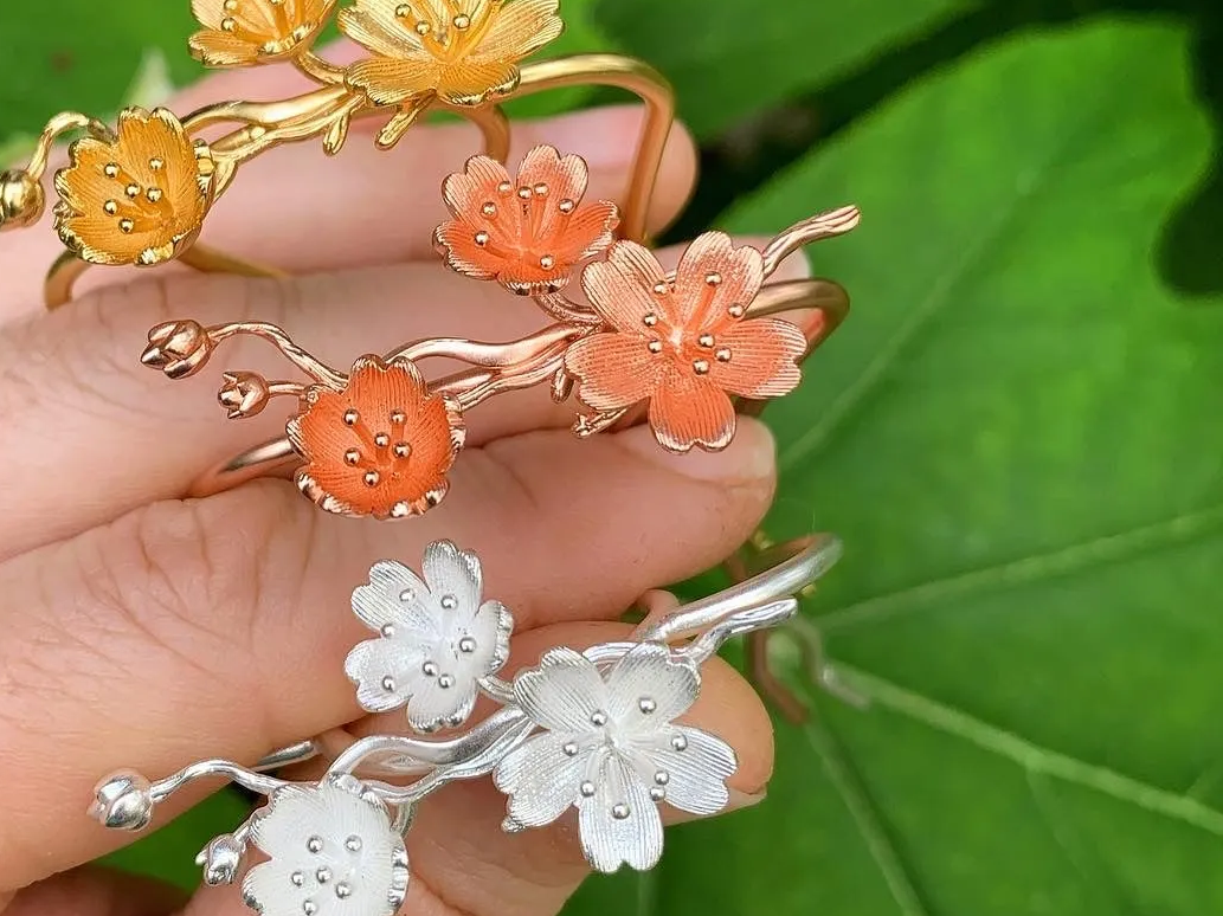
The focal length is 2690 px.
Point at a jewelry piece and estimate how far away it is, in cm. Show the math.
Pixel: (525, 746)
Edges: (115, 829), (838, 554)
Size in the image = √((838 - 115)² + (829 - 554)²) = 774 px
Real size ≈ 6.5 cm
Depth = focal length × real size / size in the image = 2690 × 6.5 / 774 = 22.6 cm
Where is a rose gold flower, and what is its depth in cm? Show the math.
Pixel: (682, 339)
Edges: (583, 336), (799, 362)
Size in the image = √((799 - 583)² + (362 - 336)²) = 218 px
Real size ≈ 1.8 cm
Depth = focal length × real size / size in the image = 2690 × 1.8 / 218 = 22.2 cm
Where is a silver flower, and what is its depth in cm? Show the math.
Pixel: (612, 752)
Edges: (509, 749), (732, 773)
Size in the image = √((732 - 509)² + (773 - 749)²) = 224 px
Real size ≈ 1.9 cm
Depth = focal length × real size / size in the image = 2690 × 1.9 / 224 = 22.8 cm
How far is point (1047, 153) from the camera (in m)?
0.314
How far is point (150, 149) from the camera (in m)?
0.222
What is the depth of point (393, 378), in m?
0.227
